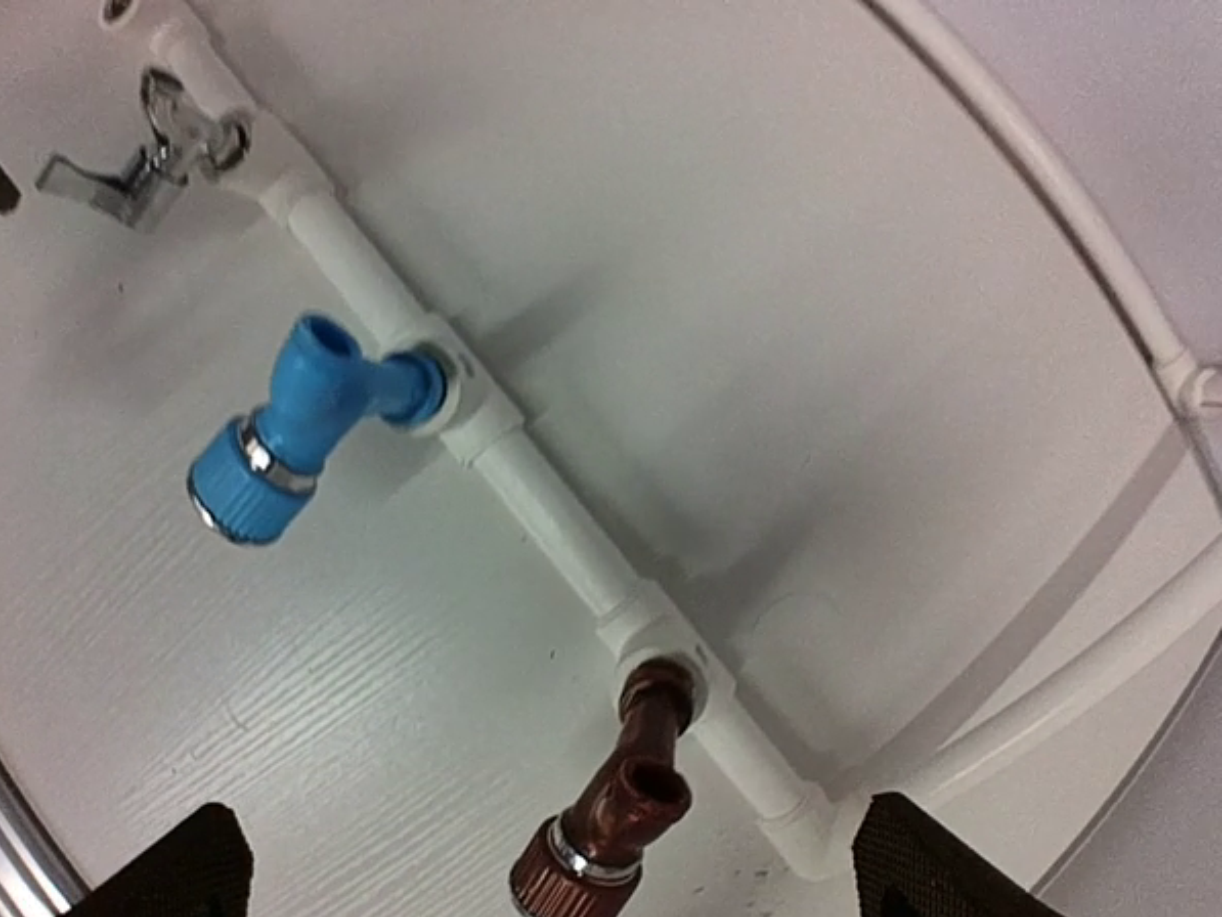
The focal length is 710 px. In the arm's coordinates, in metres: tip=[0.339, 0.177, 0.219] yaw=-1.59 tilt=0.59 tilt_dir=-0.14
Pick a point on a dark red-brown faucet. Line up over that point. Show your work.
Dark red-brown faucet: at (574, 879)
Going straight down, the gripper lands at: (515, 664)
Error right in the picture ≈ 0.013 m
Error up in the picture ≈ -0.053 m
Picture right, in the arm's axes = (cos(yaw), sin(yaw)) = (cos(-1.59), sin(-1.59)) = (-0.019, -1.000)
Picture up, in the arm's axes = (-sin(yaw), cos(yaw)) = (1.000, -0.019)
Move = error right * picture right + error up * picture up = 0.013 * (-0.019, -1.000) + (-0.053) * (1.000, -0.019) = (-0.053, -0.012) m
Goal = tip + move = (0.339, 0.177) + (-0.053, -0.012) = (0.286, 0.165) m
Distance to move = sqrt((-0.053)^2 + (-0.012)^2) = 0.054 m
Already lined up (within 0.02 m)? 0.054 >= 0.02, so no
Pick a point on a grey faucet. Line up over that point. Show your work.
Grey faucet: at (191, 142)
Going straight down, the gripper lands at: (515, 664)
Error right in the picture ≈ -0.142 m
Error up in the picture ≈ 0.215 m
Picture right, in the arm's axes = (cos(yaw), sin(yaw)) = (cos(-1.59), sin(-1.59)) = (-0.019, -1.000)
Picture up, in the arm's axes = (-sin(yaw), cos(yaw)) = (1.000, -0.019)
Move = error right * picture right + error up * picture up = -0.142 * (-0.019, -1.000) + 0.215 * (1.000, -0.019) = (0.218, 0.138) m
Goal = tip + move = (0.339, 0.177) + (0.218, 0.138) = (0.557, 0.315) m
Distance to move = sqrt(0.218^2 + 0.138^2) = 0.258 m
Already lined up (within 0.02 m)? 0.258 >= 0.02, so no
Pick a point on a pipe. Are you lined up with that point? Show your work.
Pipe: at (983, 752)
Going straight down, the gripper lands at: (515, 664)
Error right in the picture ≈ 0.198 m
Error up in the picture ≈ -0.042 m
Picture right, in the arm's axes = (cos(yaw), sin(yaw)) = (cos(-1.59), sin(-1.59)) = (-0.019, -1.000)
Picture up, in the arm's axes = (-sin(yaw), cos(yaw)) = (1.000, -0.019)
Move = error right * picture right + error up * picture up = 0.198 * (-0.019, -1.000) + (-0.042) * (1.000, -0.019) = (-0.046, -0.197) m
Goal = tip + move = (0.339, 0.177) + (-0.046, -0.197) = (0.293, -0.020) m
Distance to move = sqrt((-0.046)^2 + (-0.197)^2) = 0.202 m
Lined up (within 0.02 m)? 0.202 >= 0.02, so no
